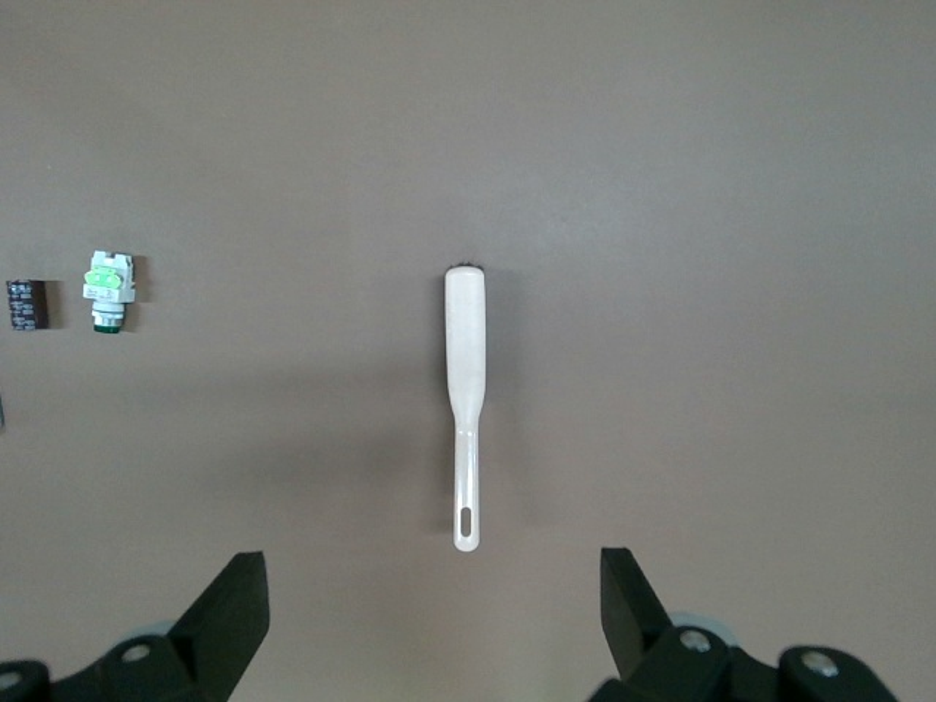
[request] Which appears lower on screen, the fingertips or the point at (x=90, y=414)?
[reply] the fingertips
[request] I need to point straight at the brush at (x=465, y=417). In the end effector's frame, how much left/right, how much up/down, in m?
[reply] 0.009 m to the right and 0.054 m down
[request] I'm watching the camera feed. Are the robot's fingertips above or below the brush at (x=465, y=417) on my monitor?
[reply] below
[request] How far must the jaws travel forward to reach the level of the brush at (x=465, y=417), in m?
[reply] 0.411 m
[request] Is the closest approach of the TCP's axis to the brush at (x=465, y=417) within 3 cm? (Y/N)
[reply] N
